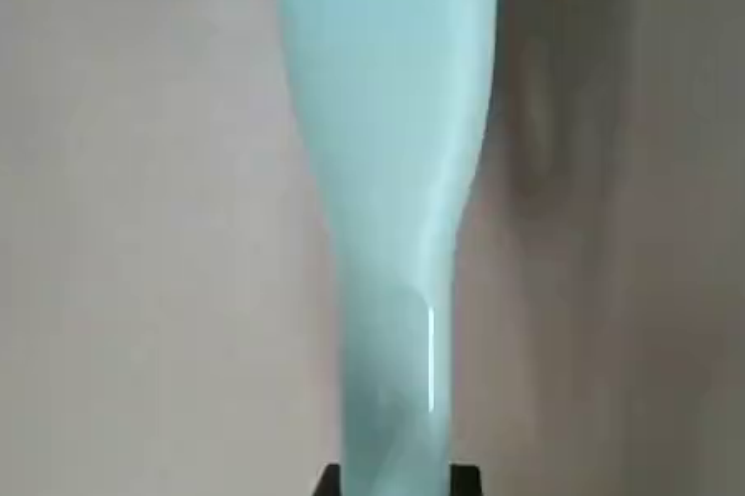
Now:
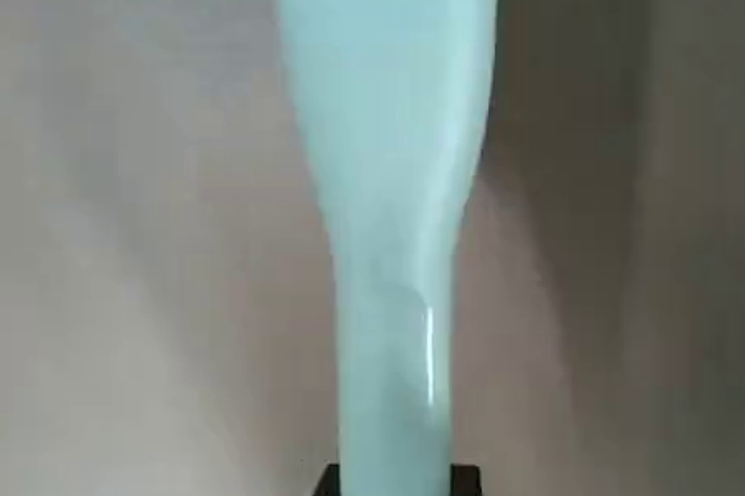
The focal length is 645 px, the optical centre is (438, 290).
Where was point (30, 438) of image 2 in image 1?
[270, 412]
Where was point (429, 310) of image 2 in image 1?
moved
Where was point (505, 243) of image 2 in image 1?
out of view
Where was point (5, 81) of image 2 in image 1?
hidden
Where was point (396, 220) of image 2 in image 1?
moved
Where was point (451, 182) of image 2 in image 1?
moved
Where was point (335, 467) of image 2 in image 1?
on the gripper
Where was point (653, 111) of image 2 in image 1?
out of view
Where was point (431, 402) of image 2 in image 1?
moved
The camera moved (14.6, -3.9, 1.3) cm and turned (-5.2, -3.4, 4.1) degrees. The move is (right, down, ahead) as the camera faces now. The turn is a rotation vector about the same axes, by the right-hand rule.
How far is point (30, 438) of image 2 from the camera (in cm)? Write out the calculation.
In image 1: (270, 412)
Lens distortion: small
Corrected for the turn = (270, 412) rotated by (5.2, 3.4, -4.1) degrees = (319, 361)
Disparity in x = 319 - 30 = 289 px
Pixels from centre = 319 - 438 = -119 px
Depth = (focal length * move right - pixels from centre * move ahead) / disparity = (645 * 14.6 - (-119) * 1.3) / 289 = (9417 - (-154.7)) / 289 = 9571.7 / 289 = 33.1 cm
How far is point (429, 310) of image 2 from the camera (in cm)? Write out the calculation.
In image 1: it moved, so can't triangulate
Estimated depth: about 12.2 cm
